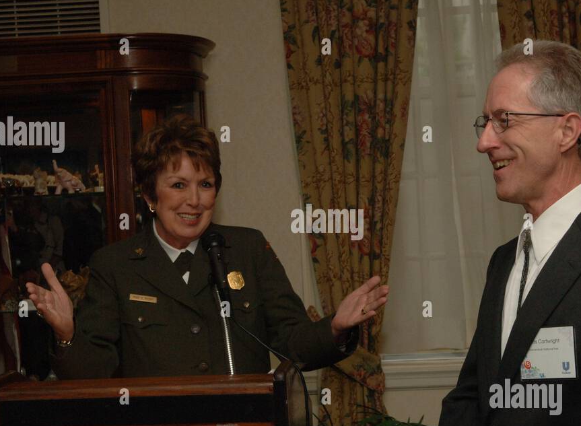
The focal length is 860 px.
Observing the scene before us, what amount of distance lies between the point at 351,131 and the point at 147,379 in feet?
9.38

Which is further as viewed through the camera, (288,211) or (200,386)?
(288,211)

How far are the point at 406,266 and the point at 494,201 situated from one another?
56 cm

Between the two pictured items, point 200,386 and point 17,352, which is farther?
point 17,352

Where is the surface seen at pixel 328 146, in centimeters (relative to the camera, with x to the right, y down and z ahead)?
(20, -34, 441)

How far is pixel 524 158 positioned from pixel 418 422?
111 inches

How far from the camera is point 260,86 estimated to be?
178 inches

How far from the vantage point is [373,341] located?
14.1ft

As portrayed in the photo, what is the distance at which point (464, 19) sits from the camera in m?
4.46

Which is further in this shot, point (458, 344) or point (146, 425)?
point (458, 344)

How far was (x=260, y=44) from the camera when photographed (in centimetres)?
451

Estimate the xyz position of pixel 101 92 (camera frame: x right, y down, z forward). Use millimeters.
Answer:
(-868, -554, 4060)

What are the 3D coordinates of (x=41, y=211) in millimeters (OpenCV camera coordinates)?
(-1211, -5, 4267)

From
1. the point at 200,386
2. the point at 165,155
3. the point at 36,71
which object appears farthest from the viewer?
the point at 36,71

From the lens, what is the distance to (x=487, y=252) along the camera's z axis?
4.42m

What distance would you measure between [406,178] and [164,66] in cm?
136

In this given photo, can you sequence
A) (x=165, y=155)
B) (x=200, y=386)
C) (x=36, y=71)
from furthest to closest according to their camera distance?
(x=36, y=71) > (x=165, y=155) > (x=200, y=386)

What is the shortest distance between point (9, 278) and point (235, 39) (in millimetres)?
1653

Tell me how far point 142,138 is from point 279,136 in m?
2.02

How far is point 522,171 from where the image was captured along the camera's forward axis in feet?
5.61

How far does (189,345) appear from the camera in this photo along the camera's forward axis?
2306mm

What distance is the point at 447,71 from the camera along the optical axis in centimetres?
444

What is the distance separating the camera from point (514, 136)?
1706 millimetres
